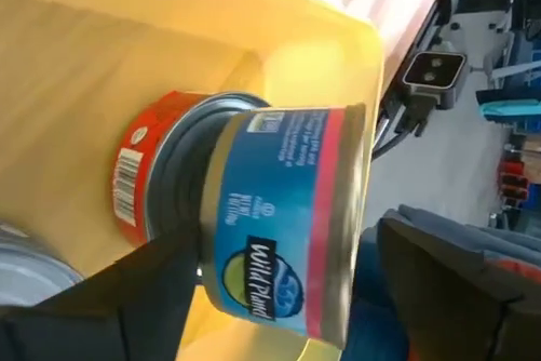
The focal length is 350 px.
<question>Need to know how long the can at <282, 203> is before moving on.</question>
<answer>6.9 cm</answer>
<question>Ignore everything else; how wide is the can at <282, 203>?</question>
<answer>4.6 cm</answer>
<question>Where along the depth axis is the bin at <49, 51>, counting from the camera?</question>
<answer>12.2 cm</answer>
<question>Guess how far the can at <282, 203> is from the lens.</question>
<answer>9.7 cm</answer>
